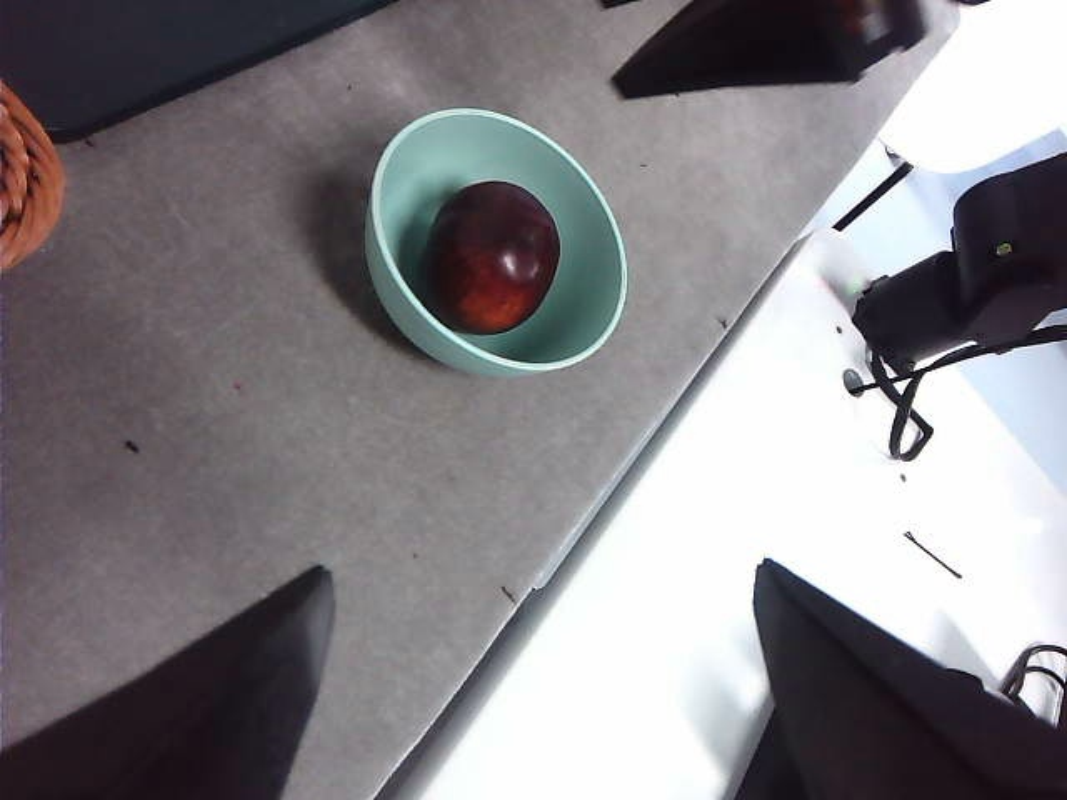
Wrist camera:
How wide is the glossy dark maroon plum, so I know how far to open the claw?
I'd say 5.7cm.
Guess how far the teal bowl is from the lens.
The depth is 34.4cm.
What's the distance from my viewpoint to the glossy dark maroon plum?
It's about 31.1cm away.
